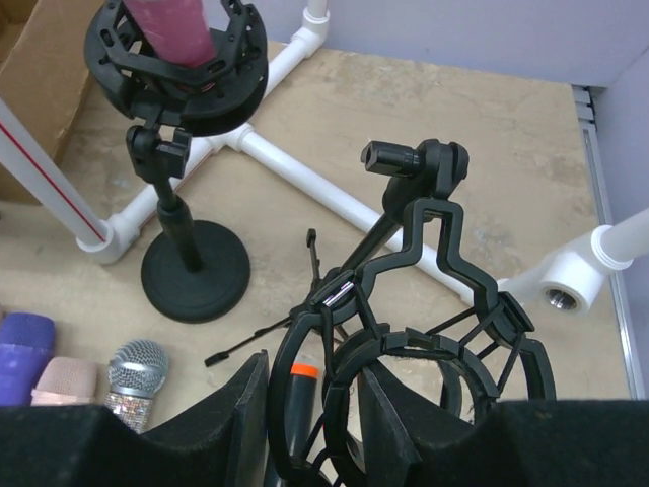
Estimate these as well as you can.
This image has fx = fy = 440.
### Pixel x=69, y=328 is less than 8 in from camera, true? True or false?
False.

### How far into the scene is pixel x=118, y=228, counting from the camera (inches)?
16.9 in.

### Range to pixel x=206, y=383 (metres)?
0.419 m.

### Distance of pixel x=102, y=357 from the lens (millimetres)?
417 mm.

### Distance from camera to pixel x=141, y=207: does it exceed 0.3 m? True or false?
True.

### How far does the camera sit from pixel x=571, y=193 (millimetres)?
550 mm.

